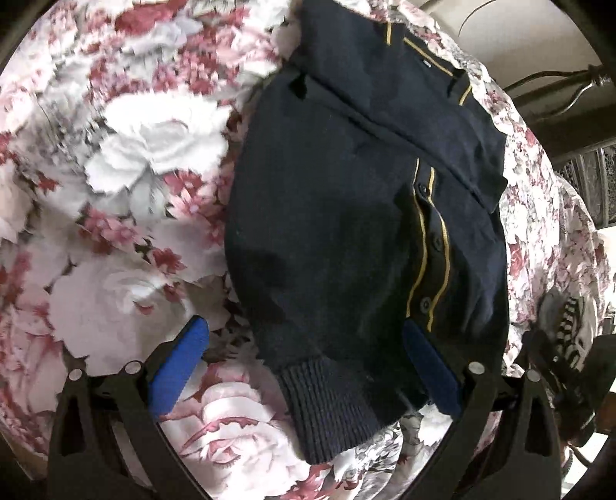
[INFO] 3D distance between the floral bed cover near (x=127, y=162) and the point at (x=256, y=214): 9 centimeters
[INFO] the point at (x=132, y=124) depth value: 11 centimeters
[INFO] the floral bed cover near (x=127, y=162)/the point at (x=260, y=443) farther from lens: the floral bed cover near (x=127, y=162)
